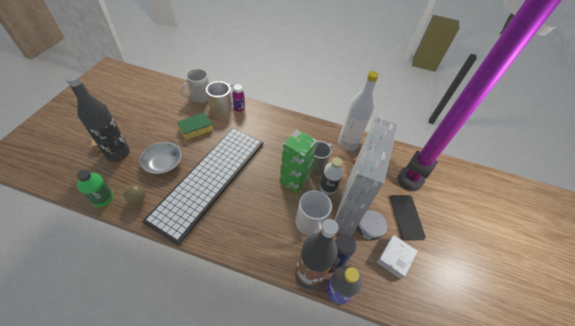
I want to know how far the can at (372, 225) is from the camera. Use millimeters. Answer: 857
How long would a straight line from the can at (372, 225) to the box at (366, 176) be, in millimeters? Answer: 273
How far from the bottle at (343, 284) is the keyboard at (202, 186), in millimeters? Answer: 499
How much distance separates the camera from the keyboard at (202, 186), in millimeters? Answer: 912
How far does the bottle at (343, 284) lie from the point of view of this shot, in millimeters? Answer: 672
Distance of the spot at (217, 124) relative to the spot at (236, 94), in millimeters? Answer: 129
